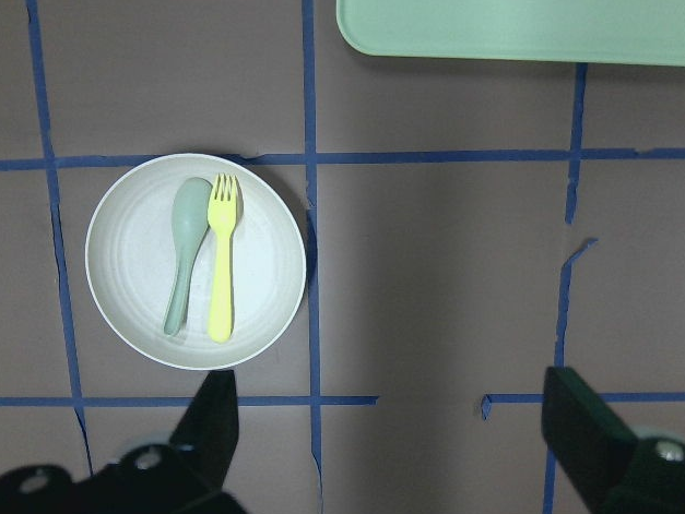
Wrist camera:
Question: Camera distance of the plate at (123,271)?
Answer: 49 cm

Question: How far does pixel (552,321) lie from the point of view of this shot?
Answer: 49 cm

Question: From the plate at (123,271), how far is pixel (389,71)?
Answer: 31 cm

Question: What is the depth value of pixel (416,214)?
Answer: 47 cm

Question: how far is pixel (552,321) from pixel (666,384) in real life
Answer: 14 cm

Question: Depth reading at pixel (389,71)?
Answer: 45 cm

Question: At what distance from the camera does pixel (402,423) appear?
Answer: 52 cm

